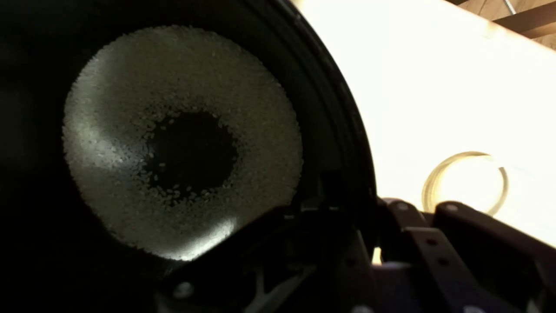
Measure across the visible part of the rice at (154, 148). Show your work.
Actual span ~ 14.8 cm
Edges: (79, 192), (275, 79)
Span in the image = sqrt((275 - 79)**2 + (192 - 79)**2) = 226 px
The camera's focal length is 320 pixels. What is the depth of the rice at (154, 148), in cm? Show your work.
Distance from the camera = focal length * actual span / span in the image = 320 * 14.8 / 226 = 21.0 cm
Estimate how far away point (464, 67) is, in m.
0.470
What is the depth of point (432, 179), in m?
0.524
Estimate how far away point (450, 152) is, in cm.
51.1
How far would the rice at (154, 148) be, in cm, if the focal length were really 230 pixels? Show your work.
Distance from the camera = focal length * actual span / span in the image = 230 * 14.8 / 226 = 15.1 cm
